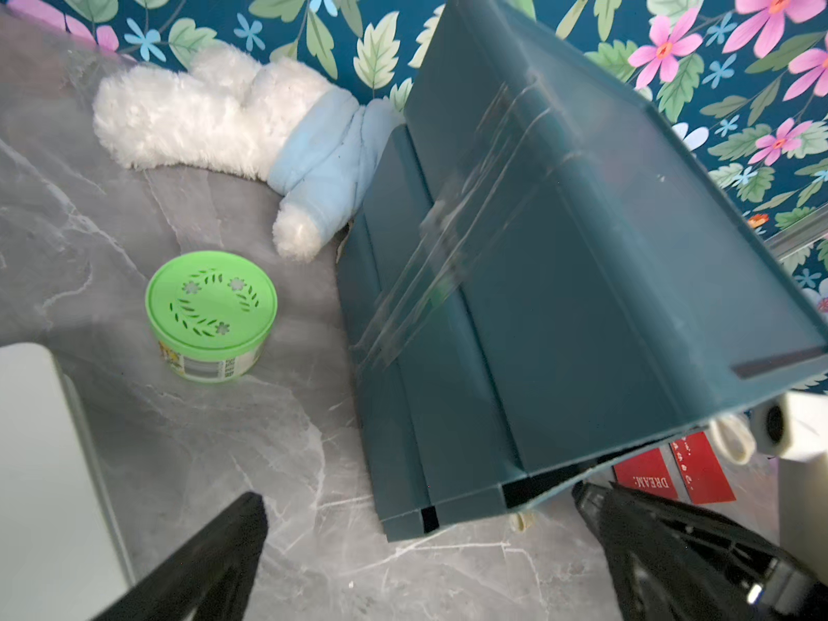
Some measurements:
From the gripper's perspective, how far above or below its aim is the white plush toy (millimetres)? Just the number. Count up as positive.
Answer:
94
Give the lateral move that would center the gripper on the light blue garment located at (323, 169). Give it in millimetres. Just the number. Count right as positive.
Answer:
-94
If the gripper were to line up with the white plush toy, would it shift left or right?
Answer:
left
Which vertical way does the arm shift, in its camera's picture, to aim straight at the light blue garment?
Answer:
up
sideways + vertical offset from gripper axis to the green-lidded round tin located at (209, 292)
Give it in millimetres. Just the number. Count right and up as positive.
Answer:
(-141, 3)
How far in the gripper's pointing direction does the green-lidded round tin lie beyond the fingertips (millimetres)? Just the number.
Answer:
132
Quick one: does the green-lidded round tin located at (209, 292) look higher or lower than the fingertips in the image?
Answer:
higher
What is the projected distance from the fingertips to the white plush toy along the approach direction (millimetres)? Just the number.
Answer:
253
